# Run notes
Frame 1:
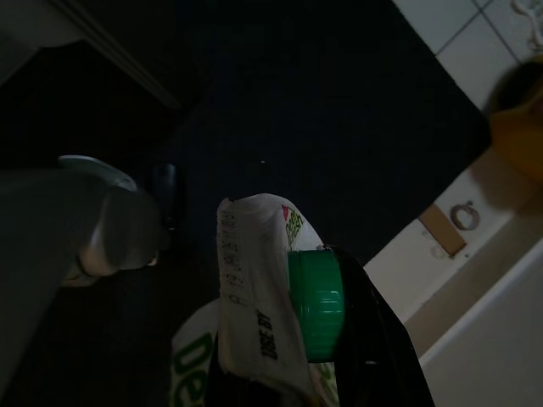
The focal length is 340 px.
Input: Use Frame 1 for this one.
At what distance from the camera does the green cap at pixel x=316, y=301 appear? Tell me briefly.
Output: Estimated at 7.1 cm.
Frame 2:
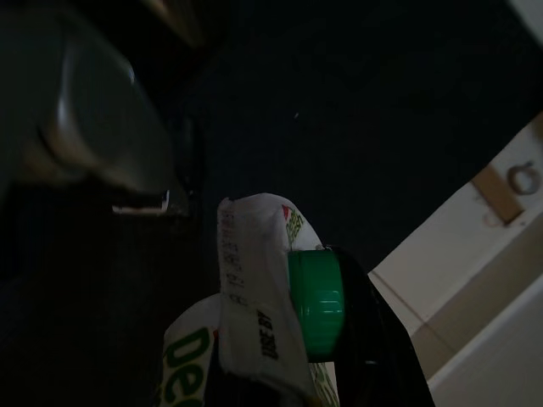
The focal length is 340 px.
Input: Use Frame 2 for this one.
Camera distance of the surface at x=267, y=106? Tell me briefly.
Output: About 56.0 cm from the camera.
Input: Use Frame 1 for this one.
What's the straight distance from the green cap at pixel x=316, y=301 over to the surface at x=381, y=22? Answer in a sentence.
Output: It comes to 73.2 cm.
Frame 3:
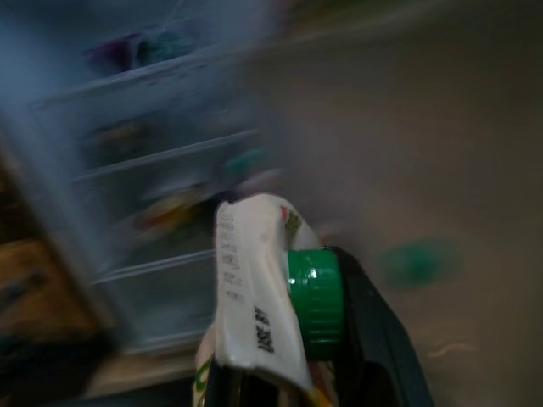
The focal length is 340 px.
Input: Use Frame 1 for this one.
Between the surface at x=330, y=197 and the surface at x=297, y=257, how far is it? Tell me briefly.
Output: About 62.0 cm, straight-line.
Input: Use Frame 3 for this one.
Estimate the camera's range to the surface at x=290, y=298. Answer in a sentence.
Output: That's 7.1 cm.
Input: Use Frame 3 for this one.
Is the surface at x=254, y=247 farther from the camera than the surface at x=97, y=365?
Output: no
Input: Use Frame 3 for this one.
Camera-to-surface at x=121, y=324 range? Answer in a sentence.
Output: The camera is 89.9 cm from the surface at x=121, y=324.
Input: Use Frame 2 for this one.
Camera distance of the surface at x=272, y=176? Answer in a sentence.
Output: It's 57.9 cm away.
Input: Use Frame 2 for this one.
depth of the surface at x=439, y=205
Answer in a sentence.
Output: Its depth is about 62.4 cm.
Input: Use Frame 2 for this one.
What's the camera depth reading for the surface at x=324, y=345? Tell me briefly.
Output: 7.1 cm, roughly.
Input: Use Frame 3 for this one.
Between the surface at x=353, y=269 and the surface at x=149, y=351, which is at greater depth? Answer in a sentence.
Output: The more distant is the surface at x=149, y=351.
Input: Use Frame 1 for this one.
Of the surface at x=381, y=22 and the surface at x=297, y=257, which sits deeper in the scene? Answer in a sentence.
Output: I'd go with the surface at x=381, y=22.
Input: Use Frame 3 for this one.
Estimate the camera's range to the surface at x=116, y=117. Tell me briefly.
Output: Roughly 87.4 cm.
